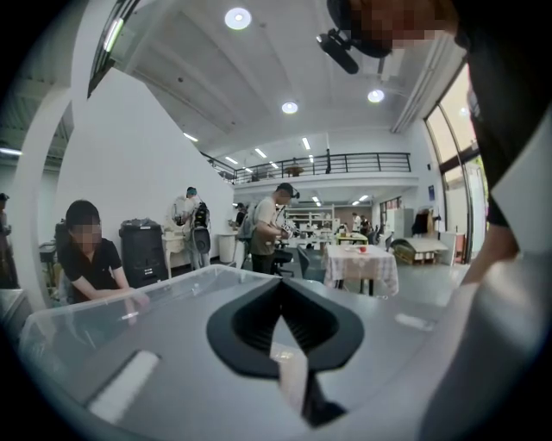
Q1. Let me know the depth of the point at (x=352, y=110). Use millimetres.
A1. Roughly 4059 mm from the viewpoint.

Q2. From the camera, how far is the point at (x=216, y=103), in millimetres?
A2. The point at (x=216, y=103) sits about 4147 mm away.

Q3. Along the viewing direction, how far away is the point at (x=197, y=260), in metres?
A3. Depth: 2.208 m.

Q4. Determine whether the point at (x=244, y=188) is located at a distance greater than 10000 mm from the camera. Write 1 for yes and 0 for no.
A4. 0

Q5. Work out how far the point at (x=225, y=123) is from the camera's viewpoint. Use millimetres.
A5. I'd estimate 5293 mm.

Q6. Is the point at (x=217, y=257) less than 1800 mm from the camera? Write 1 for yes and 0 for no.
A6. 0

